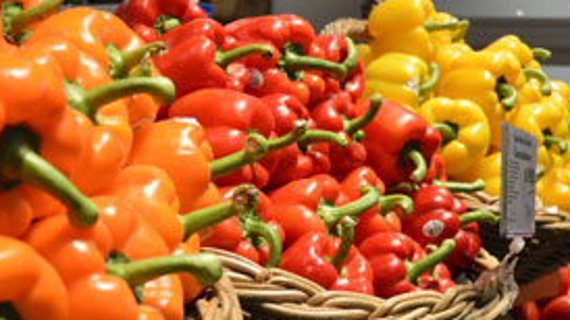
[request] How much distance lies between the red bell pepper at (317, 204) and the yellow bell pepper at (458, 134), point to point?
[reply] 35.7 cm
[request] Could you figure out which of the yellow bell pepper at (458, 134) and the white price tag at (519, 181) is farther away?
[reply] the yellow bell pepper
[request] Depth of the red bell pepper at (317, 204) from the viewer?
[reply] 111.5 cm
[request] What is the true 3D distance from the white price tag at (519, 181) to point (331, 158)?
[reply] 17.5 cm
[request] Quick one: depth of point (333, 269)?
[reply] 103.9 cm
